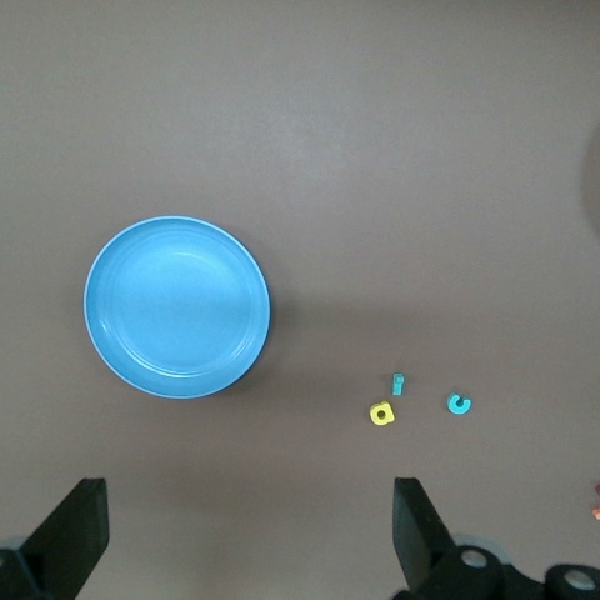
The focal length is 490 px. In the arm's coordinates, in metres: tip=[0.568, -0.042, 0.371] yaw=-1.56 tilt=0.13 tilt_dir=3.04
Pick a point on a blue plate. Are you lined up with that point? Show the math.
Blue plate: at (176, 303)
Where the gripper would land: (278, 286)
Error right in the picture ~ -0.112 m
Error up in the picture ~ -0.016 m
Picture right, in the arm's axes = (cos(yaw), sin(yaw)) = (cos(-1.56), sin(-1.56)) = (0.011, -1.000)
Picture up, in the arm's axes = (-sin(yaw), cos(yaw)) = (1.000, 0.011)
Move = error right * picture right + error up * picture up = -0.112 * (0.011, -1.000) + (-0.016) * (1.000, 0.011) = (-0.017, 0.112) m
New position = tip + move = (0.568, -0.042) + (-0.017, 0.112) = (0.551, 0.070) m
Distance to move = sqrt((-0.017)**2 + 0.112**2) = 0.113 m
Lined up (within 0.02 m)? 0.113 >= 0.02, so no
